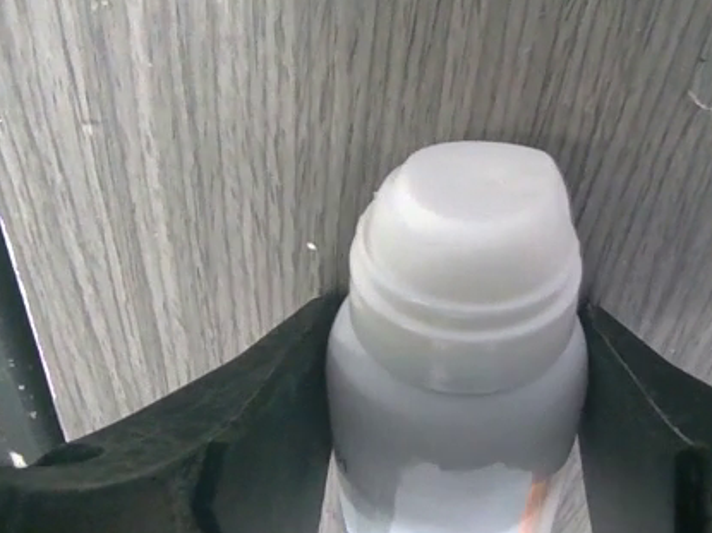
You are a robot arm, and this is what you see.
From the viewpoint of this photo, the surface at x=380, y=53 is 0.11 metres away.
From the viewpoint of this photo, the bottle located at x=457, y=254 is 0.10 metres away.
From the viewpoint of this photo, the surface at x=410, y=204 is 0.10 metres away.
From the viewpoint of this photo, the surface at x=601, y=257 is 0.13 metres away.
